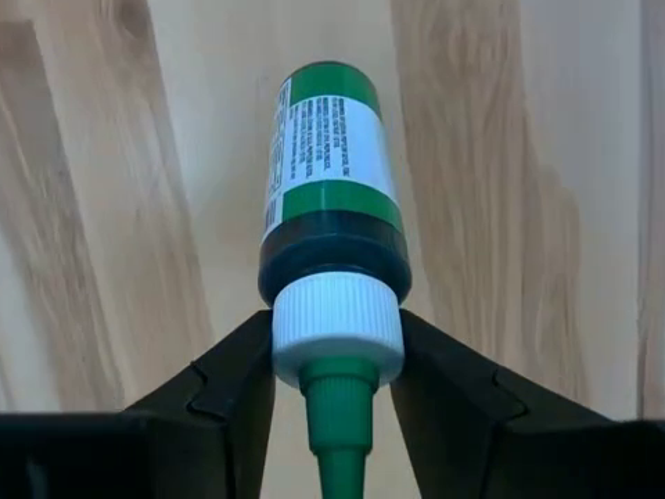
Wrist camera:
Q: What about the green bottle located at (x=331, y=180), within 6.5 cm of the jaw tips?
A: yep
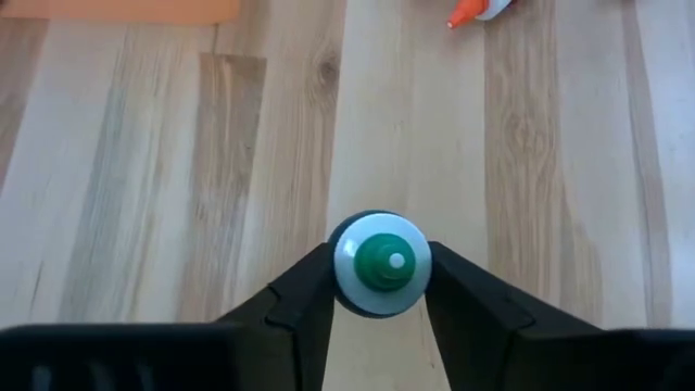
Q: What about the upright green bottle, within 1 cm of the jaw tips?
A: nope
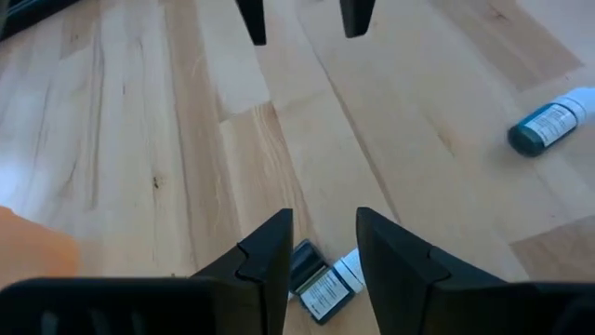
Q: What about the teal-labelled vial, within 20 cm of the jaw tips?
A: yep
